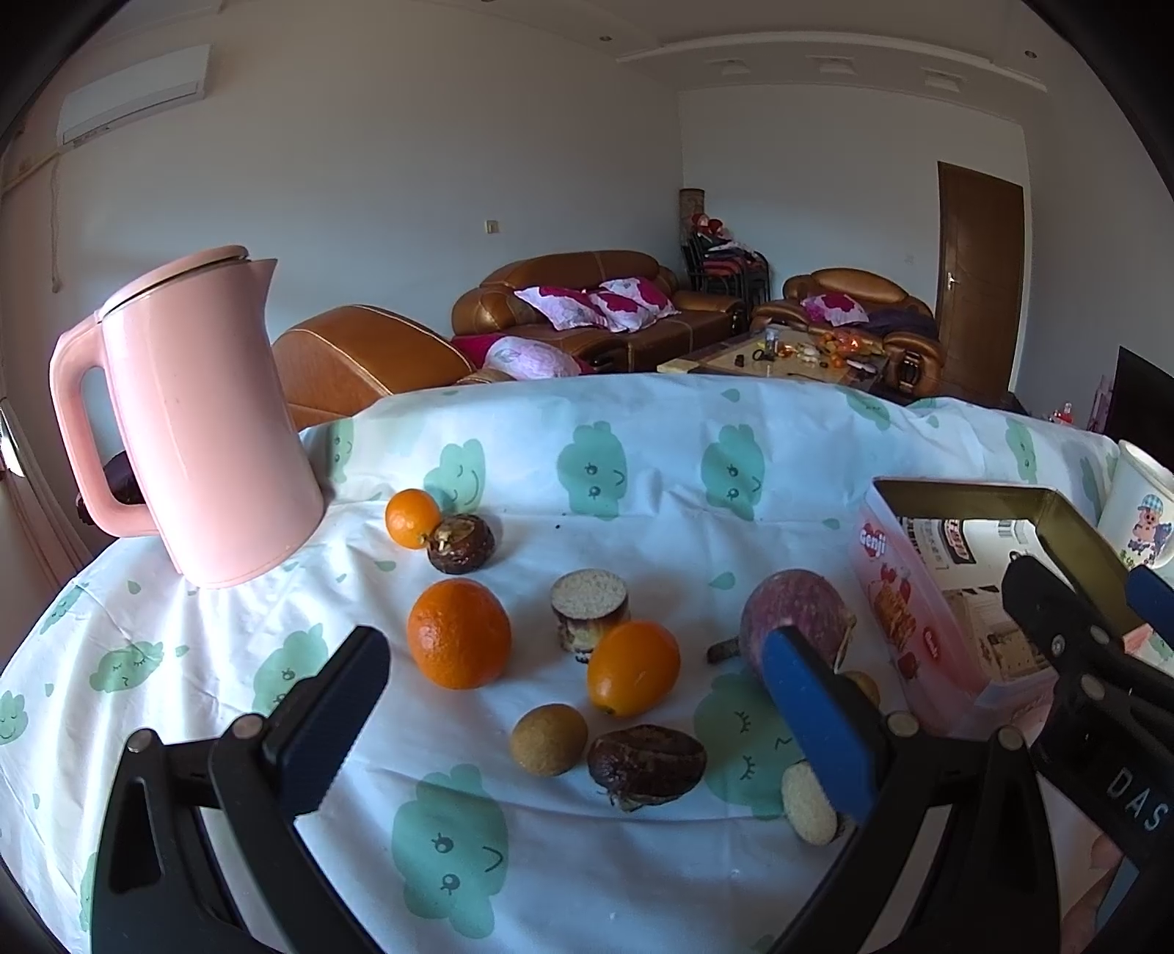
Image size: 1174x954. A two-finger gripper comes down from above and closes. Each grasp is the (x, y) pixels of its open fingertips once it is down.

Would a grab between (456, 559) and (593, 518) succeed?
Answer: No

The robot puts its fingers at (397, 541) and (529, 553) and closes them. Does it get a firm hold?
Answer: No

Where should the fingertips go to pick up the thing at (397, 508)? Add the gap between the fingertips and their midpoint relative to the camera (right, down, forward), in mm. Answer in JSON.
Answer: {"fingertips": [[372, 538], [512, 527]], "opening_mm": 90, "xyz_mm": [-81, 19, 262]}

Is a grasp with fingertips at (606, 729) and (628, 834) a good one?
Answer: Yes

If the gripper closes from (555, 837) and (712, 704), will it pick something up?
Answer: Yes

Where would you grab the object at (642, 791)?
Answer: [[625, 722], [660, 834]]

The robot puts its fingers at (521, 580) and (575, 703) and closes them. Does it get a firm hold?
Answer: No

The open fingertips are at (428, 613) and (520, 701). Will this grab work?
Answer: Yes

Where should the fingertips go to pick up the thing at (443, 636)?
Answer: [[386, 674], [527, 607]]

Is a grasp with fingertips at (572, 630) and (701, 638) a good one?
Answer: No

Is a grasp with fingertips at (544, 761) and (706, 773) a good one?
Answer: No

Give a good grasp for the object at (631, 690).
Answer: [[562, 677], [704, 686]]

